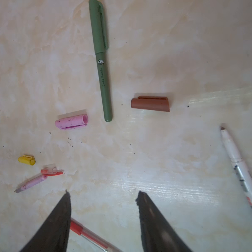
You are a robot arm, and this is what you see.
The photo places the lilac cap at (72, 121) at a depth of 196 mm.
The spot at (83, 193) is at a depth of 230 mm.
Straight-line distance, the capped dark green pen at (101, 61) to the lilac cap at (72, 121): 90 mm.
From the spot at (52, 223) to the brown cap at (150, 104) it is 133 mm.
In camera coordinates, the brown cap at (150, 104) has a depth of 161 mm.
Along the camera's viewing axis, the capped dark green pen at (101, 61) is 166 mm out.
